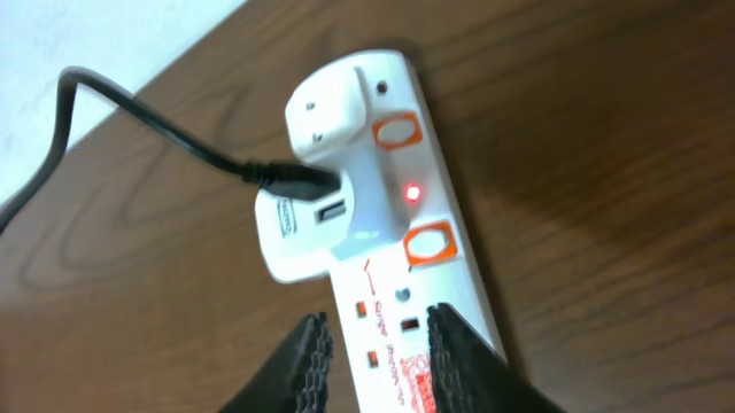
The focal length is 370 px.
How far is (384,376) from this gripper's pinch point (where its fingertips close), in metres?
0.08

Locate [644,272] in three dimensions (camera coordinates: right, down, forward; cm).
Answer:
(10.7, 2.6, 14.1)

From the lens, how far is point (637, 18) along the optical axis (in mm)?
150

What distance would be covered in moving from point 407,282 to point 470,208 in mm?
46

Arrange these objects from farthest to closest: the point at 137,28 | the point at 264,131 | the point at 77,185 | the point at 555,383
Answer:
the point at 77,185, the point at 137,28, the point at 264,131, the point at 555,383

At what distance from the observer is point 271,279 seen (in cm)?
23.0

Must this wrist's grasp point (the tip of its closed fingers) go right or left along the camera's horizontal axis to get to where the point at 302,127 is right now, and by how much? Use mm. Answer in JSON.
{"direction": "left", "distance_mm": 32}

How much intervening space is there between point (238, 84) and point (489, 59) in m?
0.17

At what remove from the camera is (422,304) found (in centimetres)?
16.1

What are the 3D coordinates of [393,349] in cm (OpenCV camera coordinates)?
(1.3, 6.4, 16.4)

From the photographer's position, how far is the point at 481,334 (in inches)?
6.04

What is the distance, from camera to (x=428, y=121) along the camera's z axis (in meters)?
0.18

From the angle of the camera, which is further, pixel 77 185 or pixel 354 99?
pixel 77 185

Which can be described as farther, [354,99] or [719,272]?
[354,99]

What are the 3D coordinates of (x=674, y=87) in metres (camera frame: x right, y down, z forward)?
(0.120, -0.045, 0.142)

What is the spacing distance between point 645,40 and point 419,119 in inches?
3.72

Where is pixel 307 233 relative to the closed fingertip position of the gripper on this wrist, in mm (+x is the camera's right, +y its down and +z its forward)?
(-23, -23, 54)

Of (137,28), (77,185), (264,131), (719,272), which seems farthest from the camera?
(77,185)

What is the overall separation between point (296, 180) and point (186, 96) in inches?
8.52

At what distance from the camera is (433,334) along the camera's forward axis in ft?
0.27

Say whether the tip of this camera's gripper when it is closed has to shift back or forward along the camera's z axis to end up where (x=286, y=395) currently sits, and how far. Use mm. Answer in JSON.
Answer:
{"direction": "back", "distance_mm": 32}

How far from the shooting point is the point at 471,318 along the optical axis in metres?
0.15

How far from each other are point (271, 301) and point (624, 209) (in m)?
0.19

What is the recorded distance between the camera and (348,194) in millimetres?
141

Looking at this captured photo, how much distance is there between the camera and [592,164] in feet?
0.50

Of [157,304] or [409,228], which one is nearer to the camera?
[409,228]

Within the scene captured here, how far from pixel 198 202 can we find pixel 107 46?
0.14 meters
